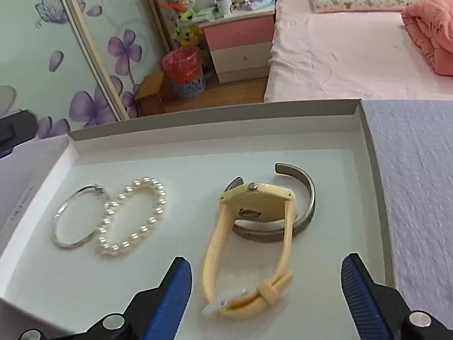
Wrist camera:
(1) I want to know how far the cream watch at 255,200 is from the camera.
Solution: 7.1 in
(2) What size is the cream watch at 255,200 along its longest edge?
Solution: 3.0 in
